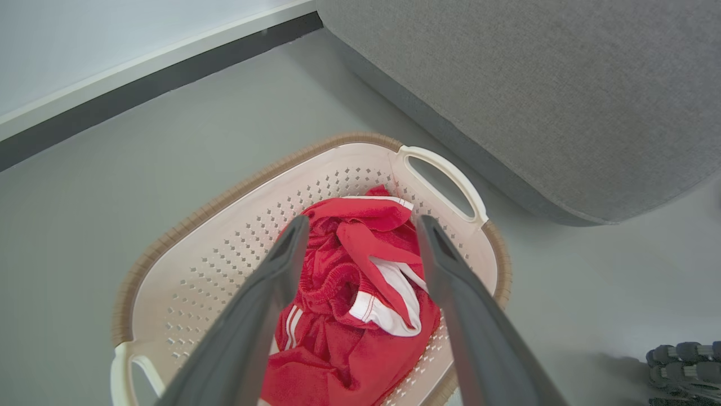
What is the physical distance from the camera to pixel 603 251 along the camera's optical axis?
436mm

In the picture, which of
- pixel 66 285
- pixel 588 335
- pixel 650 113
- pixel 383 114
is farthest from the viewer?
pixel 383 114

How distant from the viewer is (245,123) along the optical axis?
0.47m

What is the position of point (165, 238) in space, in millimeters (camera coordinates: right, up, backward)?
(-161, -18, -220)

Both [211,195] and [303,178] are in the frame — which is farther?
[211,195]

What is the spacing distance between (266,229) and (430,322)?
0.21m

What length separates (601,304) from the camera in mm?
396

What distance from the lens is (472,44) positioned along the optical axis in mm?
297

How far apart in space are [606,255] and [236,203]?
21.64 inches

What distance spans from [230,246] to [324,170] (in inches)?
5.11

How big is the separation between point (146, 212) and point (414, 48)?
1.398 feet

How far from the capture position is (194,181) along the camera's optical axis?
0.41 meters

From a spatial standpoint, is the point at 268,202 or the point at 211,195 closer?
the point at 268,202

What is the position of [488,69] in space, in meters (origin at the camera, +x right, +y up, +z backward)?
(0.140, 0.164, -0.301)

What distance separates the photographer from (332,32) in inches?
16.94

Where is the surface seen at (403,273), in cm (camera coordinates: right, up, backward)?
(4.6, -6.3, -30.6)

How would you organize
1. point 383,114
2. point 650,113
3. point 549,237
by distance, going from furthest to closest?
point 383,114, point 549,237, point 650,113

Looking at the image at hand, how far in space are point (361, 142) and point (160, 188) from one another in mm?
312

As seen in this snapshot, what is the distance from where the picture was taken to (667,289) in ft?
1.37

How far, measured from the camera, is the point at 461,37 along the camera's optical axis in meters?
0.30

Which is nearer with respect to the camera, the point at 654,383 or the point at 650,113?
the point at 650,113

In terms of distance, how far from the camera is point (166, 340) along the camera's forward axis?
21.1cm

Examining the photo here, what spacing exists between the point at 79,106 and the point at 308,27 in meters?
0.44
